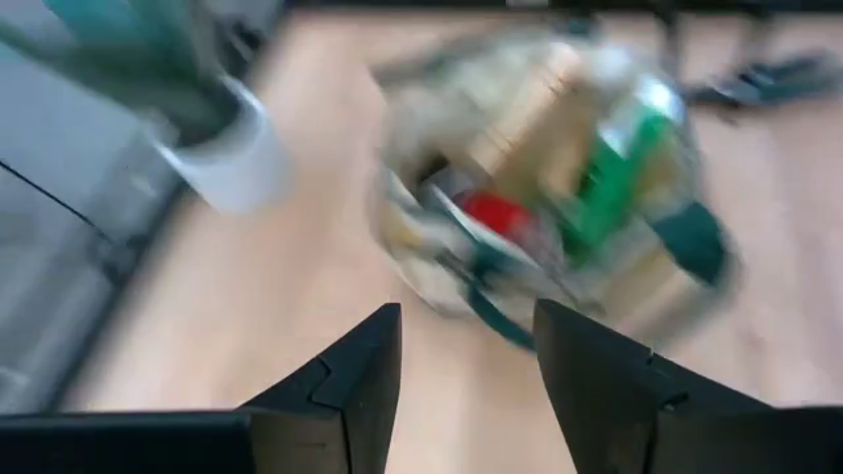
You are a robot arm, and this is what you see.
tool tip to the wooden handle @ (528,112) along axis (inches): 7
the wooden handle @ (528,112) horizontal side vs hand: right
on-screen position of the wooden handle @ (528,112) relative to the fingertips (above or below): above
